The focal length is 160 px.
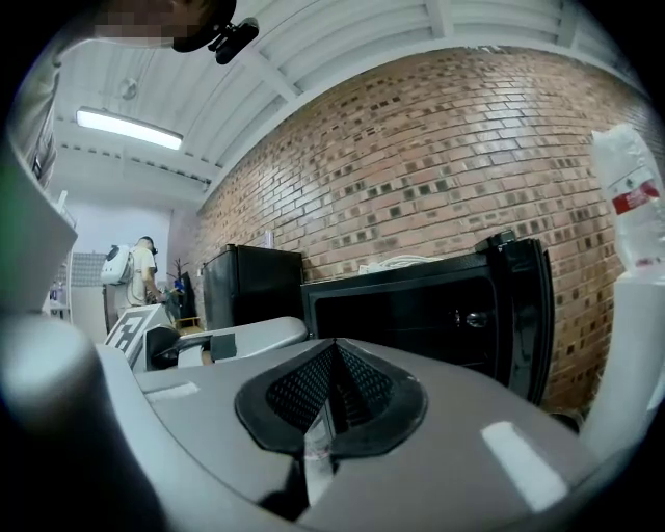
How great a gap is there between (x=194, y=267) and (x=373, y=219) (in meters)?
2.726

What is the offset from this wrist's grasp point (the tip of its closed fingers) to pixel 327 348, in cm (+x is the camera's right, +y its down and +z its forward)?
(0.3, 0.5, -1.0)

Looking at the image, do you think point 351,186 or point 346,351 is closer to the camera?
point 346,351

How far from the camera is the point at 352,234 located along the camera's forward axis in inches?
27.94

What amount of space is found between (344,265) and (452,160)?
67.1cm

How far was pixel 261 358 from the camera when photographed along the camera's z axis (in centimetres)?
7.2

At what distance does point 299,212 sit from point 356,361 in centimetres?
89.5

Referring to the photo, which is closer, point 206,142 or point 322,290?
point 322,290

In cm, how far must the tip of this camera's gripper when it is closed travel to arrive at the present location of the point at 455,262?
20.6

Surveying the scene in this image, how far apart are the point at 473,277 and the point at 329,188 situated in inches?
30.14

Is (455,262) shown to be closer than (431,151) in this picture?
Yes

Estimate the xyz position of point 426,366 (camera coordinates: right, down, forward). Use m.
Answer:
(0.047, 0.054, 0.064)

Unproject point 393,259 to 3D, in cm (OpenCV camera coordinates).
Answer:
(15.9, -0.6, 40.4)

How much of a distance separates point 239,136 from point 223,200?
0.905m

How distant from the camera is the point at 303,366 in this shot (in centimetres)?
7.4

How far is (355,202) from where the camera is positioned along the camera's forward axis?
0.708 metres

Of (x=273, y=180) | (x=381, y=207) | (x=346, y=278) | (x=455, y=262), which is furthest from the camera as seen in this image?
(x=273, y=180)

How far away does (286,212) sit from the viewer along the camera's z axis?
3.087 ft

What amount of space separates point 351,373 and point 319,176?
3.051ft

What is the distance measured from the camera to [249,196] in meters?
1.191

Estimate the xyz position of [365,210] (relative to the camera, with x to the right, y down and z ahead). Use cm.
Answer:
(14.2, -23.3, 68.4)

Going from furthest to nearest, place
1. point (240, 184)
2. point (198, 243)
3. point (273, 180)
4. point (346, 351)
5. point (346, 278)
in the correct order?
1. point (198, 243)
2. point (240, 184)
3. point (273, 180)
4. point (346, 278)
5. point (346, 351)

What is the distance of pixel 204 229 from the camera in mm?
1820

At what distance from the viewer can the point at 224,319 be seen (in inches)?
19.86

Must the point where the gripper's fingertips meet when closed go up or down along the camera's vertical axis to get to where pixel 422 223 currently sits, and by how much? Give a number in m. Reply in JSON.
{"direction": "up", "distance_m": 0.202}

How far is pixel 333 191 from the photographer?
0.774 metres

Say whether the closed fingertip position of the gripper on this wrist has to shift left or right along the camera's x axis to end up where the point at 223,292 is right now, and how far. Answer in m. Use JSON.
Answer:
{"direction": "left", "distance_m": 0.406}
